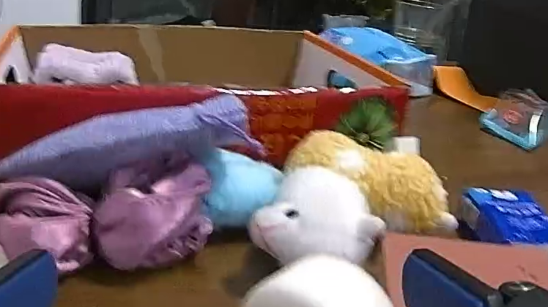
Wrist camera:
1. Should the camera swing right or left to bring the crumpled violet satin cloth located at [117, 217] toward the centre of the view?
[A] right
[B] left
[B] left
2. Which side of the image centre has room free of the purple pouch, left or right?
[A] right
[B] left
[A] right
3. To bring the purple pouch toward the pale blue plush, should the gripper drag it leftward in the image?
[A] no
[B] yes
[A] no
